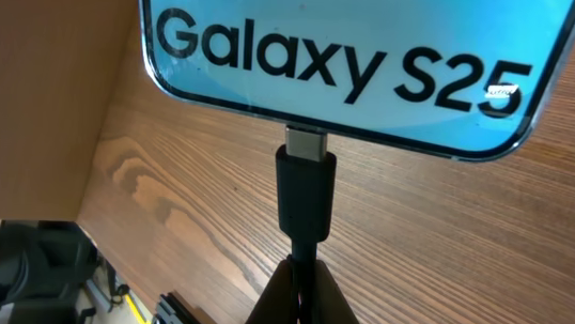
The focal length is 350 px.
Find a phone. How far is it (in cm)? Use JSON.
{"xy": [395, 51], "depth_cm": 5.3}
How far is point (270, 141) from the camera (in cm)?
45.7
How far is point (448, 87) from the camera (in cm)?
5.3
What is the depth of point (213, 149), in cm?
52.6
